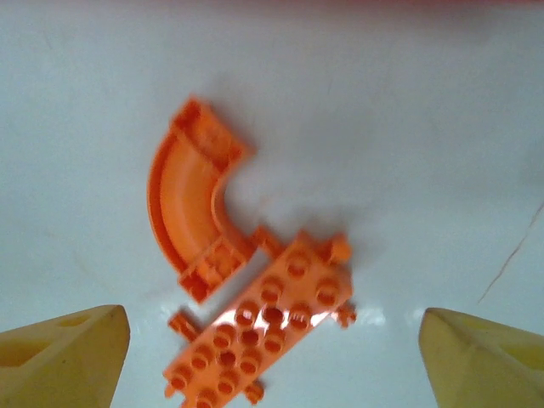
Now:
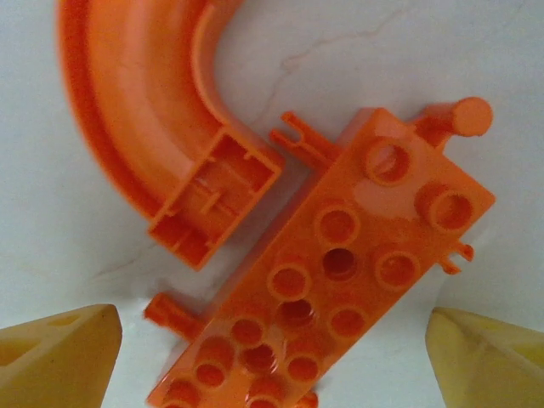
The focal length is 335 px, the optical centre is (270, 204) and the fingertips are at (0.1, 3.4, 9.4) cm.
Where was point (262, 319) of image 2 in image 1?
[230, 337]
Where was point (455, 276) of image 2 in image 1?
[344, 330]
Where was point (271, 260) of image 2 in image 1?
[238, 307]
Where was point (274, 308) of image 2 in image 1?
[237, 333]
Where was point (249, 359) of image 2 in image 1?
[221, 358]
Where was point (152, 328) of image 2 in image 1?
[171, 333]
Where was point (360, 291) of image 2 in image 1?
[280, 331]
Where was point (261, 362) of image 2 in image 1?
[227, 361]
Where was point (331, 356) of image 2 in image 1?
[263, 364]
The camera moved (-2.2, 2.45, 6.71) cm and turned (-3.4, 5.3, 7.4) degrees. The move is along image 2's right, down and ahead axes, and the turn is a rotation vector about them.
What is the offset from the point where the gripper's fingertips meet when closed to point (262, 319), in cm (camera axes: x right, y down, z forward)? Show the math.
Match in image 1: (230, 337)
Lens distortion: small
With the camera's turn undone = (230, 337) rotated by (3.4, -5.3, -7.4) degrees = (216, 322)
Parallax in x = 216 − 262 = -46 px
Pixels from centre = 216 − 270 = -54 px
Depth = (focal length × move right − pixels from centre × move ahead) ÷ parallax = (335 × (-2.2) − (-54) × 6.71) ÷ (-46) = (-737 − (-362.34)) ÷ (-46) = -374.66 ÷ (-46) = 8.1 cm
Right of the camera = (x − centre x) × depth ÷ focal length = (262 − 270) × 8.1 ÷ 335 = -0.2 cm
Down from the camera = (y − centre y) × depth ÷ focal length = (319 − 204) × 8.1 ÷ 335 = 2.8 cm
From the fingertips = (right, down, depth) − fingertips = (-0.2, 2.8, 8.1) − (0.1, 3.4, 9.4) = (-0.3, -0.6, -1.3) cm
Between the fingers? maybe
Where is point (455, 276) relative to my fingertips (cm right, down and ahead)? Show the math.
Match in image 1: (344, 330)
Lens distortion: small
With the camera's turn undone = (344, 330) rotated by (3.4, -5.3, -7.4) degrees = (325, 298)
Parallax in x = 325 − 455 = -130 px
Pixels from centre = 325 − 270 = 55 px
Depth = (focal length × move right − pixels from centre × move ahead) ÷ parallax = (335 × (-2.2) − 55 × 6.71) ÷ (-130) = (-737 − 369.05) ÷ (-130) = -1106.05 ÷ (-130) = 8.5 cm
Right of the camera = (x − centre x) × depth ÷ focal length = (455 − 270) × 8.5 ÷ 335 = 4.7 cm
Down from the camera = (y − centre y) × depth ÷ focal length = (276 − 204) × 8.5 ÷ 335 = 1.8 cm
From the fingertips = (right, down, depth) − fingertips = (4.7, 1.8, 8.5) − (0.1, 3.4, 9.4) = (4.6, -1.6, -0.9) cm
Between the fingers? maybe
